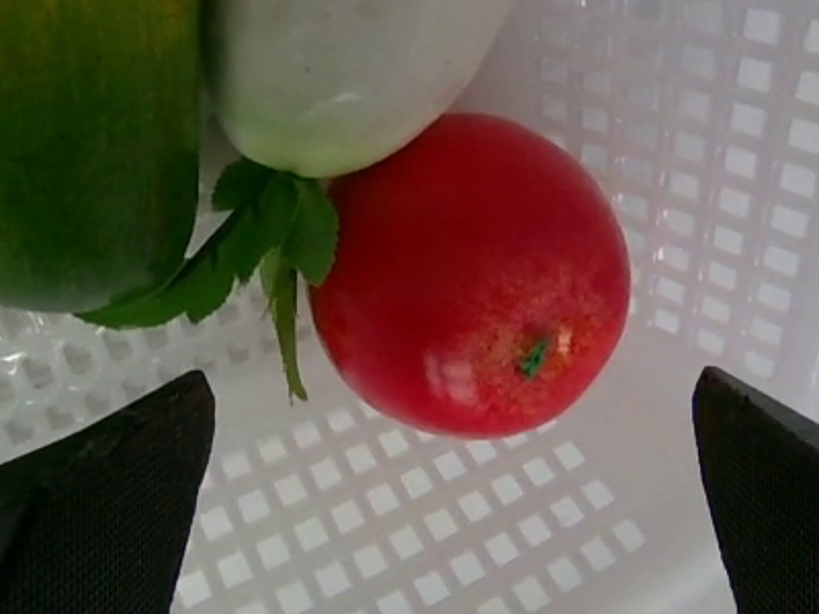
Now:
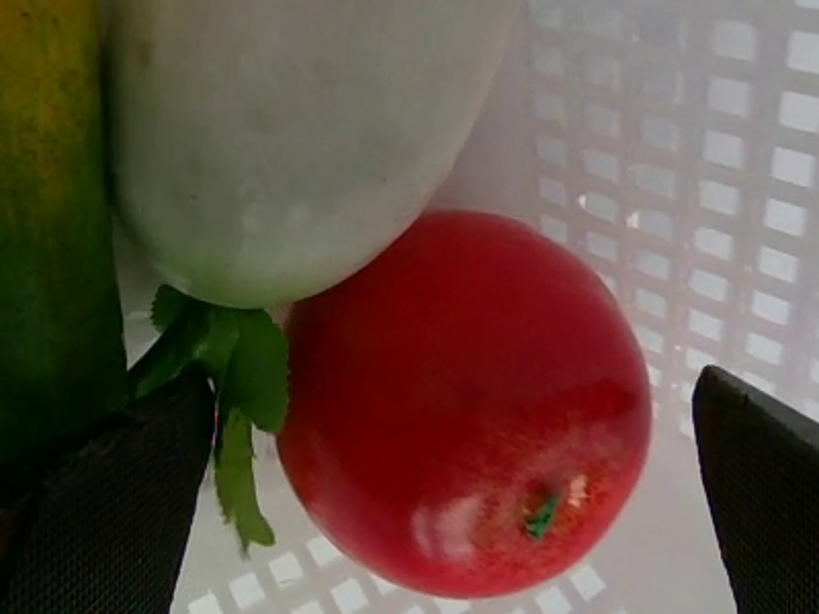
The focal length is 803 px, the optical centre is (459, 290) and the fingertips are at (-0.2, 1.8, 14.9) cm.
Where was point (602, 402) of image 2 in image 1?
[588, 261]
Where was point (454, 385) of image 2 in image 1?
[467, 236]
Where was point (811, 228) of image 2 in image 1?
[760, 170]
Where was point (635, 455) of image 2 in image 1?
[615, 318]
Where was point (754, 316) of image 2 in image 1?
[715, 244]
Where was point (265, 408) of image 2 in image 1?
[315, 258]
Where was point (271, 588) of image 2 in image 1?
[292, 447]
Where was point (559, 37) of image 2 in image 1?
[565, 11]
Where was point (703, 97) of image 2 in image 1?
[678, 62]
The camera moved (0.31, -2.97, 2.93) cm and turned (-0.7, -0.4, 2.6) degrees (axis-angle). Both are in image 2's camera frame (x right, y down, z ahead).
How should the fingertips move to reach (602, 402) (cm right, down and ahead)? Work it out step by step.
Match in image 1: (588, 261)
Lens distortion: small
Without the rotation = (588, 261) rotated by (0.7, 0.4, -2.6) degrees = (592, 245)
Disparity in y = 245 - 402 = -157 px
Pixels from centre = 245 - 290 = -45 px
Depth = (focal length * move down - pixels from centre * move ahead) / disparity = (803 * (-2.97) - (-45) * 2.93) / (-157) = (-2384.91 - (-131.85)) / (-157) = -2253.06 / (-157) = 14.4 cm
Right of the camera = (x - centre x) * depth / focal length = (602 - 459) * 14.4 / 803 = 2.6 cm
Down from the camera = (y - centre y) * depth / focal length = (402 - 290) * 14.4 / 803 = 2.0 cm
Offset = (right, down, depth) - fingertips = (2.6, 2.0, 14.4) - (-0.2, 1.8, 14.9) = (2.8, 0.2, -0.5) cm
Is that point where the fingertips would close? maybe
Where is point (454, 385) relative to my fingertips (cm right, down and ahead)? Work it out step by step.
Match in image 1: (467, 236)
Lens distortion: small
Without the rotation = (467, 236) rotated by (0.7, 0.4, -2.6) degrees = (470, 226)
Disparity in y = 226 - 385 = -159 px
Pixels from centre = 226 - 290 = -64 px
Depth = (focal length * move down - pixels from centre * move ahead) / disparity = (803 * (-2.97) - (-64) * 2.93) / (-159) = (-2384.91 - (-187.52)) / (-159) = -2197.39 / (-159) = 13.8 cm
Right of the camera = (x - centre x) * depth / focal length = (454 - 459) * 13.8 / 803 = -0.1 cm
Down from the camera = (y - centre y) * depth / focal length = (385 - 290) * 13.8 / 803 = 1.6 cm
Offset = (right, down, depth) - fingertips = (-0.1, 1.6, 13.8) - (-0.2, 1.8, 14.9) = (0.1, -0.2, -1.1) cm
Is that point where the fingertips would close? yes
